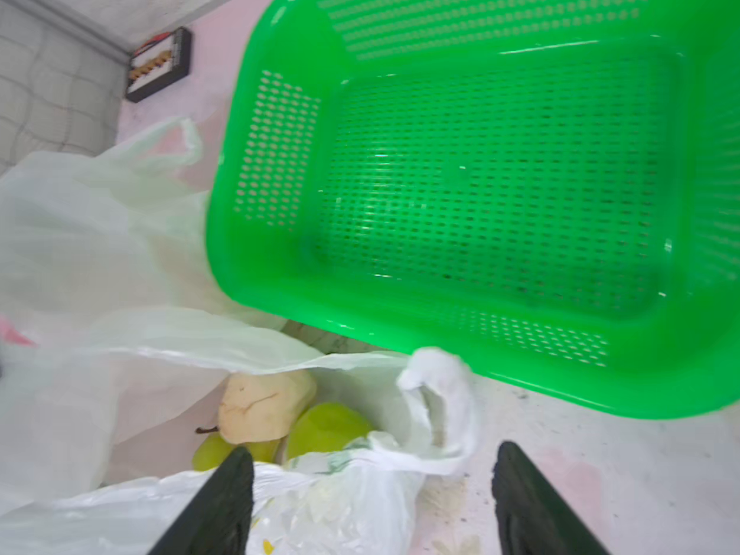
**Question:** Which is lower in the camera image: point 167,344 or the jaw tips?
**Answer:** the jaw tips

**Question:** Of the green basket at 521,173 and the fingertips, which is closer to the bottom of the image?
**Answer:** the fingertips

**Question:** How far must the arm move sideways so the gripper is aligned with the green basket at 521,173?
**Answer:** right by 5 inches

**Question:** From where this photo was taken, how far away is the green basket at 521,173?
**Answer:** 12 inches

